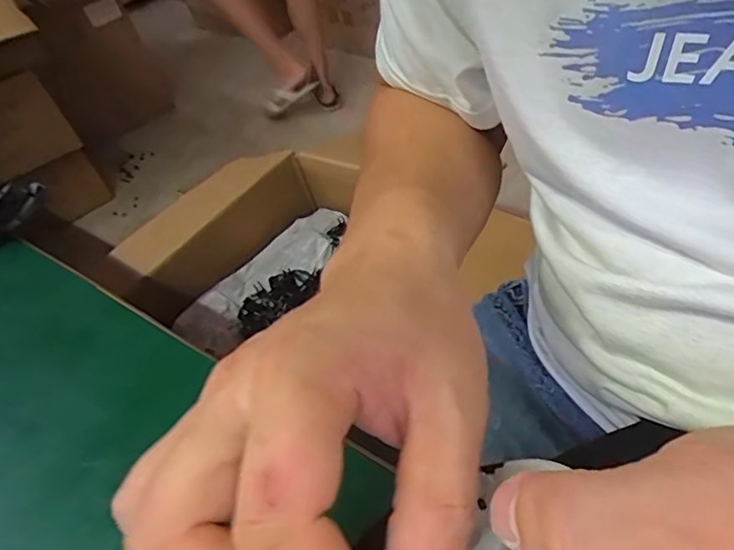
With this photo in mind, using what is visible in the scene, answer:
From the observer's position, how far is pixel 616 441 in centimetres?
30.1

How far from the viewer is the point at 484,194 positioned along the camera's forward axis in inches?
14.28

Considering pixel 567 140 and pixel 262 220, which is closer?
pixel 567 140

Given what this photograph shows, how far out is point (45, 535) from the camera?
30.0cm

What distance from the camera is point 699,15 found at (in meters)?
0.201

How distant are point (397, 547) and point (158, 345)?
0.852 feet

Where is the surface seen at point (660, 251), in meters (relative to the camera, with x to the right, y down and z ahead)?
(0.141, -0.011, 0.250)

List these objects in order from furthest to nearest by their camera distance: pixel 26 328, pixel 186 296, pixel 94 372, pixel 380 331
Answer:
pixel 186 296
pixel 26 328
pixel 94 372
pixel 380 331

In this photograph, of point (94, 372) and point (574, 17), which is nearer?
point (574, 17)

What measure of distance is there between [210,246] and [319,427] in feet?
2.836

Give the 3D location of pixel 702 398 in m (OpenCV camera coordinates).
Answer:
(0.164, 0.061, 0.249)

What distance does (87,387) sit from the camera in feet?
1.187

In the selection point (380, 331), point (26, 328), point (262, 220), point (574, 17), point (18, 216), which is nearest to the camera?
point (380, 331)

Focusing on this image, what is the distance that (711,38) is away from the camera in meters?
0.204

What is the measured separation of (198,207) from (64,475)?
0.845 meters

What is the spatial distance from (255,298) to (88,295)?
1.814ft

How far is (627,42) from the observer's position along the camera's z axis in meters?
0.224

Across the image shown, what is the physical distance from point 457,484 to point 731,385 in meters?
0.163

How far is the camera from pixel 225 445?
0.165 m

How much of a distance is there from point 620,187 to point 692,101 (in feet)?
0.167

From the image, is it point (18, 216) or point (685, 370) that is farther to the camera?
point (18, 216)

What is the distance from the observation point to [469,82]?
0.334 m

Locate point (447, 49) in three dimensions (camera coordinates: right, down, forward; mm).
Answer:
(48, -127, 322)
